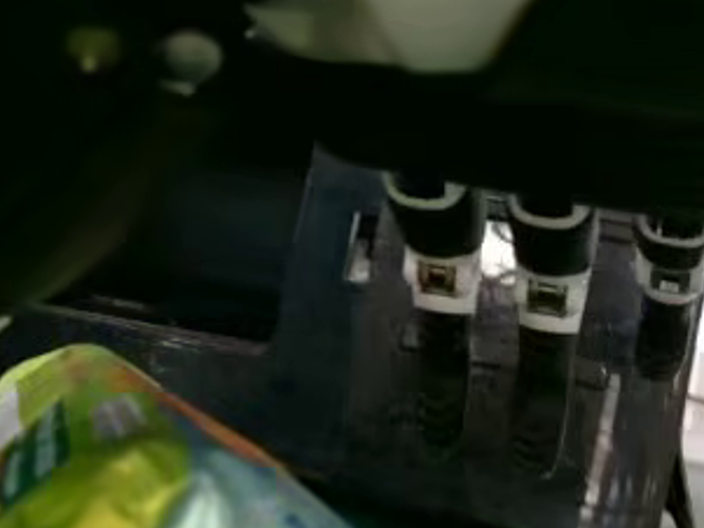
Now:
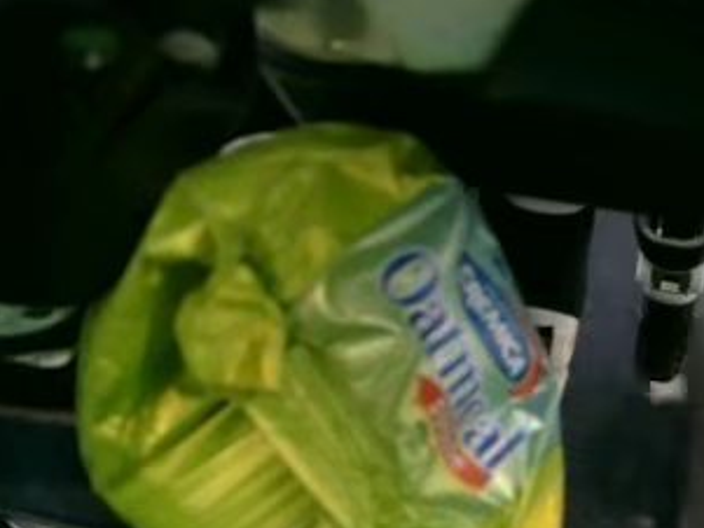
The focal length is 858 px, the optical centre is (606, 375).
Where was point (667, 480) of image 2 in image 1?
[354, 350]
